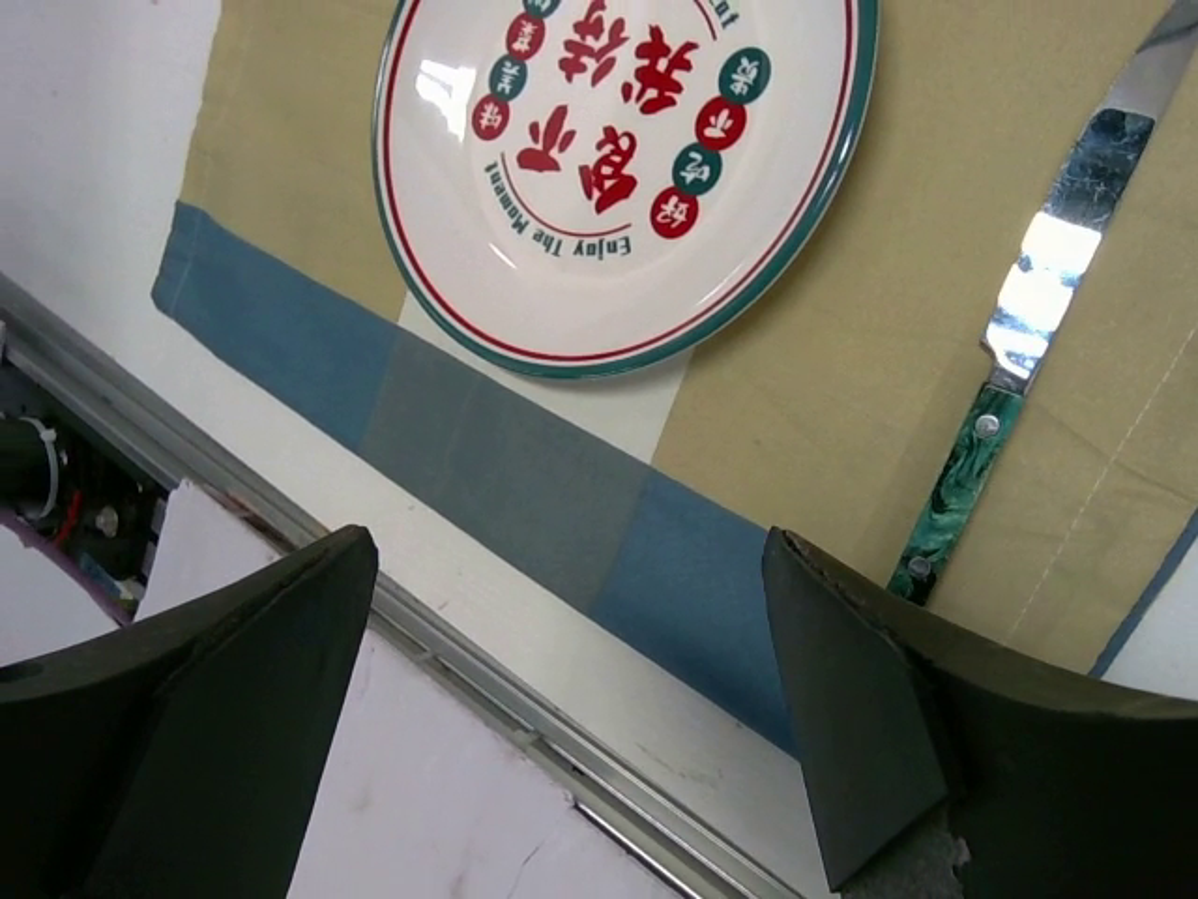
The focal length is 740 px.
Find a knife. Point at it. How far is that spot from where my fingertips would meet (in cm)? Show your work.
Where the fingertips would meet: at (568, 542), depth ≈ 14.9 cm
Knife: at (1062, 238), depth ≈ 20.4 cm
Ahead = object depth - fingertip depth = 20.4 - 14.9 = 5.5 cm
Right of the fingertips ≈ 13.6 cm
Down from the fingertips ≈ -7.9 cm
Total distance = sqrt(ahead^2 + right^2 + down^2) = sqrt(5.5^2 + 13.6^2 + (-7.9)^2) = 16.7 cm
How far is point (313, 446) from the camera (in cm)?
36.4
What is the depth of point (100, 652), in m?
0.08
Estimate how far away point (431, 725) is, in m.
0.33
